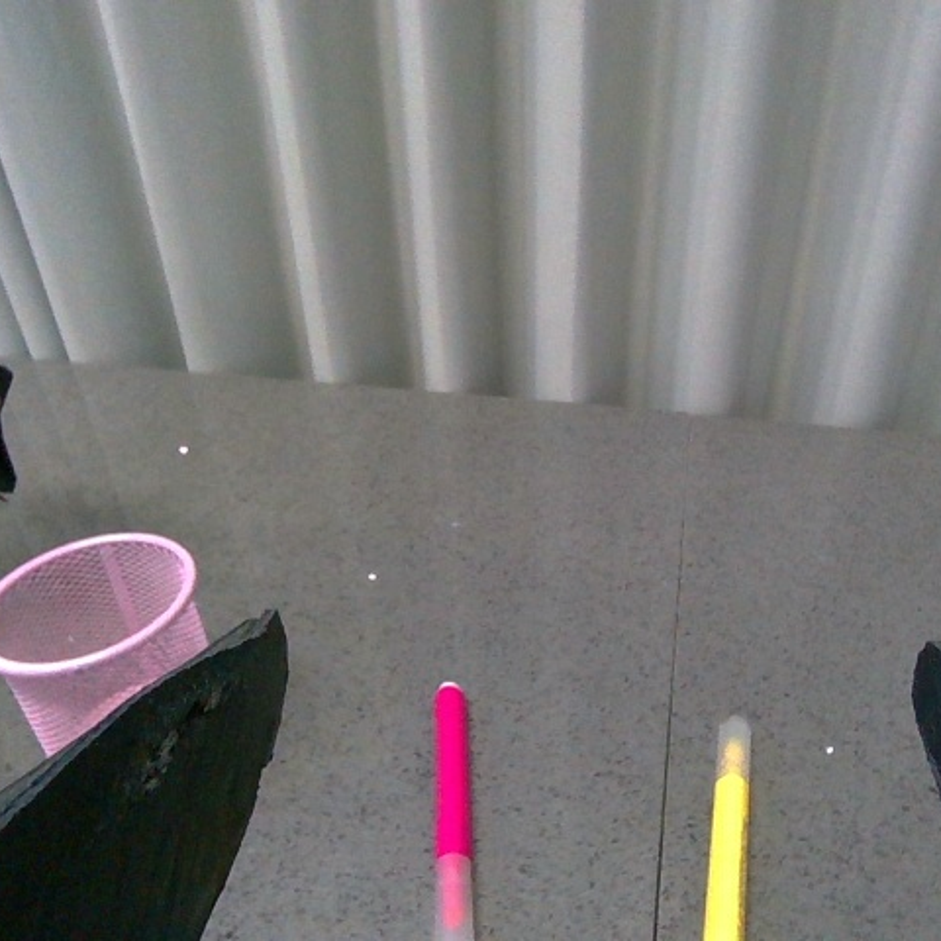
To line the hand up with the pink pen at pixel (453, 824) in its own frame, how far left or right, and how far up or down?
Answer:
Left 4.4 cm, then down 22.2 cm
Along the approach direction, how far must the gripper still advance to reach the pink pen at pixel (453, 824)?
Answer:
13.6 cm
